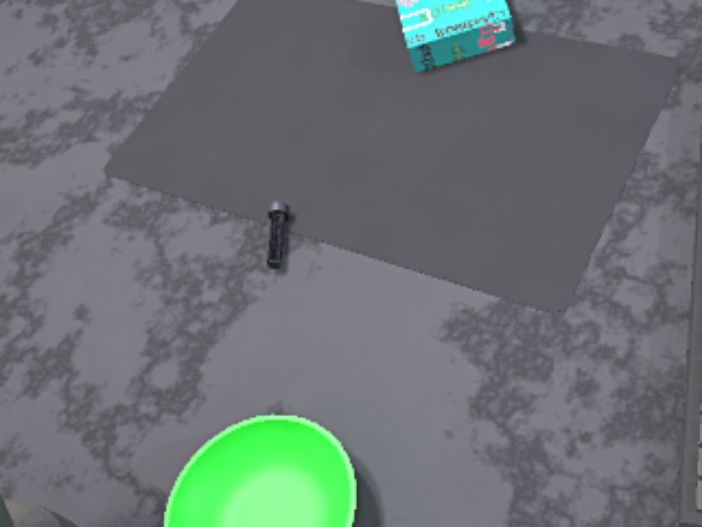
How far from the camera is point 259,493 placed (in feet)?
1.665

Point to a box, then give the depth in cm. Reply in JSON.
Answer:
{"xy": [455, 18], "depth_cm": 66.6}

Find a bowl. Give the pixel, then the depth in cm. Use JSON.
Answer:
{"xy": [259, 512], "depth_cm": 50.0}

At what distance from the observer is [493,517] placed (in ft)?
1.494

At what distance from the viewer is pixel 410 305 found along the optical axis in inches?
21.94

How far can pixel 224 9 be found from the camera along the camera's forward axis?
2.651ft
